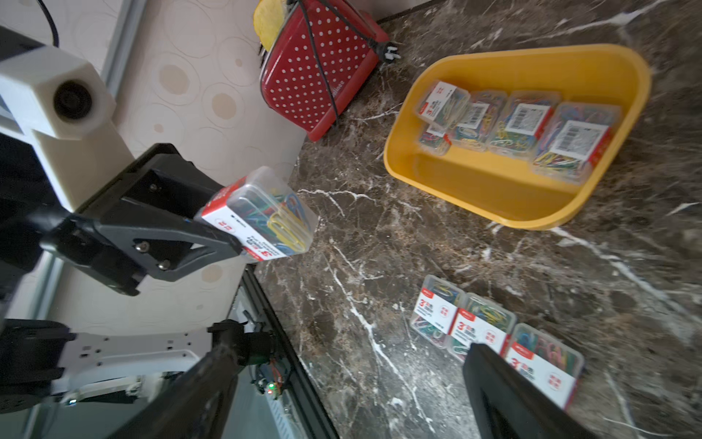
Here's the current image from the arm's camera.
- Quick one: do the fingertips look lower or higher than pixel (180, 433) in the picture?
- Higher
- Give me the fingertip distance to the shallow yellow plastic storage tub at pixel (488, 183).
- Roughly 29 cm
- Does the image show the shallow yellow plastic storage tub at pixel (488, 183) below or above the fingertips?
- Above
